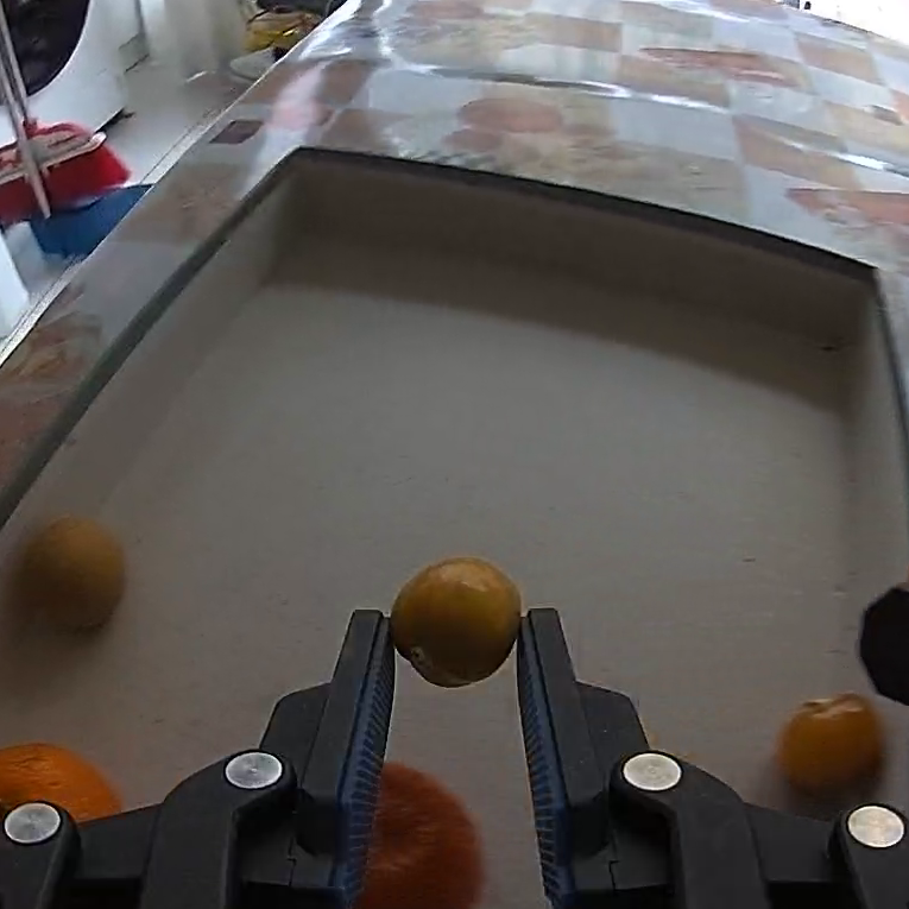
Operator: Point to a small orange-yellow fruit, then give the depth in cm.
Robot: column 456, row 622, 11.3 cm
Operator: Find a shallow beige tray. Give the pixel, then the depth in cm.
Robot: column 569, row 393, 21.7 cm
